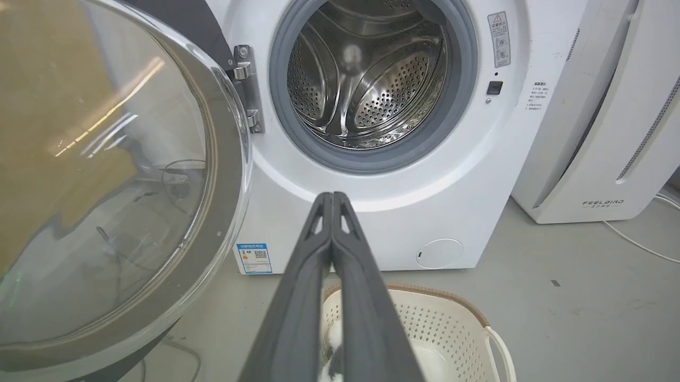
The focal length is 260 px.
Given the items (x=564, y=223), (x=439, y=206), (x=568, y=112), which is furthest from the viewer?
(x=564, y=223)

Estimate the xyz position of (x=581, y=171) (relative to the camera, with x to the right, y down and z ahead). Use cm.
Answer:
(68.7, -3.9, 69.5)

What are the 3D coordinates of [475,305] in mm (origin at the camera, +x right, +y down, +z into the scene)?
(336, 293, 616)

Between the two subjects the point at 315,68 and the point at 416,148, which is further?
the point at 315,68

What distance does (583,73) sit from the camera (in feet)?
2.060

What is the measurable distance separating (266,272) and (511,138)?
0.616 m

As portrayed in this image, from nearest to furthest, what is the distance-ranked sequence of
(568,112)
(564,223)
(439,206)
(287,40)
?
(287,40), (439,206), (568,112), (564,223)

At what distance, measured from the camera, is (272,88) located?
0.427 metres

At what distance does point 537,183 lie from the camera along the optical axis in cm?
81.7

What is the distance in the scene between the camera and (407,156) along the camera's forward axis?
50.2 cm

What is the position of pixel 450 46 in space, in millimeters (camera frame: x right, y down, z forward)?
(182, -221, 407)

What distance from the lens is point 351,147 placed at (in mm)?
526

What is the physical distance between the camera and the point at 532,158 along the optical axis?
0.832 m

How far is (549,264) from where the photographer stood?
710 mm

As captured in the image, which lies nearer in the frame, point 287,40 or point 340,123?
point 287,40

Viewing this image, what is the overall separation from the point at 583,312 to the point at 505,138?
0.505 meters

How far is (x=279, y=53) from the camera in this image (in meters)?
0.398

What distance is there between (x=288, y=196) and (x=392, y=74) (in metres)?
0.438

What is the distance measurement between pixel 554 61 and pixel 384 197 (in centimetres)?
36.5

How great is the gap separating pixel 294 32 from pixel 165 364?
2.233 ft

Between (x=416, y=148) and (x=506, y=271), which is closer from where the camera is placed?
(x=416, y=148)

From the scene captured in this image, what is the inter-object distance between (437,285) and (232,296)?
0.521 meters

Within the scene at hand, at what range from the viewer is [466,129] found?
47.4 centimetres
